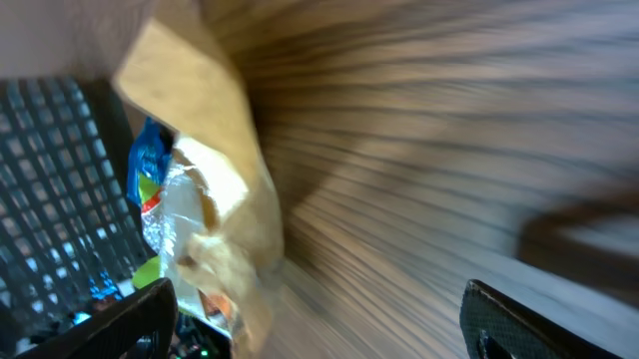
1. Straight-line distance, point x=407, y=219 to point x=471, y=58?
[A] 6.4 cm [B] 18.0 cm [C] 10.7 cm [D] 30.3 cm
[A]
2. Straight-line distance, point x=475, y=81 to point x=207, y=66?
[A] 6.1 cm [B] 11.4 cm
[B]
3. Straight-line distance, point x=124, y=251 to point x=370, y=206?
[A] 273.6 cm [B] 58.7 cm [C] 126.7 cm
[B]
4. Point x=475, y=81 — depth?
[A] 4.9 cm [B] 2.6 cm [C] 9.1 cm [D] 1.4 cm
[C]
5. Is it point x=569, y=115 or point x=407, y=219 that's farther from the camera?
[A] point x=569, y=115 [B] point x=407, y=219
[B]
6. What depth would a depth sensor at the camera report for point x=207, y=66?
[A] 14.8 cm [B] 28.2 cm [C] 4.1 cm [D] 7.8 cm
[A]
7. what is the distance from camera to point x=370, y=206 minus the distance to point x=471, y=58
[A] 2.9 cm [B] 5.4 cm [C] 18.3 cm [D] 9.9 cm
[B]
